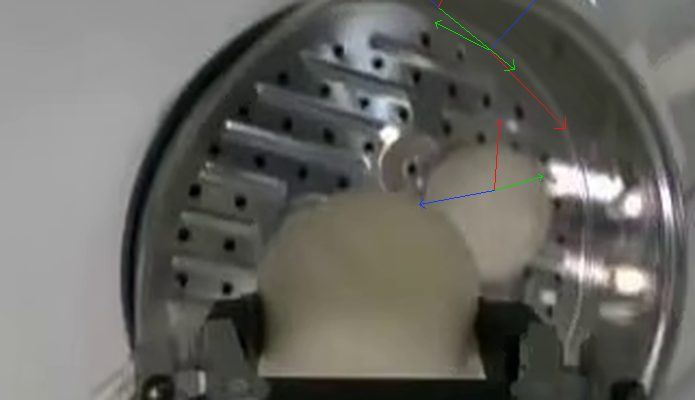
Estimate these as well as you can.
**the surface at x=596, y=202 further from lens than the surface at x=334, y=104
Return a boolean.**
true

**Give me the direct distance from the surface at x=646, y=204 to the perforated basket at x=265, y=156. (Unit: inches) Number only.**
8.8

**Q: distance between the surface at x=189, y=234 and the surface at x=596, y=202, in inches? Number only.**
10.0

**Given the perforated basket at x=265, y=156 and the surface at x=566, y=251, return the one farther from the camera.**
surface at x=566, y=251

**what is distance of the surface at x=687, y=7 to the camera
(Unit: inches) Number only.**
27.5

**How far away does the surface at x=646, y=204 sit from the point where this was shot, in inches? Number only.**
16.5

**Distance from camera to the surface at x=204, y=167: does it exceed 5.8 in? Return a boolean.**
true

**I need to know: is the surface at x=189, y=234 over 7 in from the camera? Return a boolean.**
true

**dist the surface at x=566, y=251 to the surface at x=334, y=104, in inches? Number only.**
7.4

